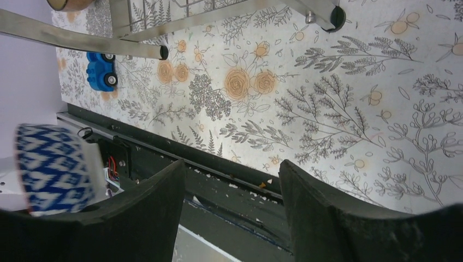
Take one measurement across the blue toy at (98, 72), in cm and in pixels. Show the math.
Real size ≈ 5.2 cm
Edges: (86, 72), (114, 72)
Size in the image = 114 - 86 = 28 px
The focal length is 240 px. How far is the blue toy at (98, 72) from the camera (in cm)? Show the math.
Distance from the camera = focal length · real size / size in the image = 240 · 5.2 / 28 = 44.6 cm
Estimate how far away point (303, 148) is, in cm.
27.3
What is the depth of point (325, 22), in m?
0.205
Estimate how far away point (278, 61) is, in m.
0.272
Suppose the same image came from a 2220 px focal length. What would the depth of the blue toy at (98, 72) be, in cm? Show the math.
Distance from the camera = focal length · real size / size in the image = 2220 · 5.2 / 28 = 412.3 cm
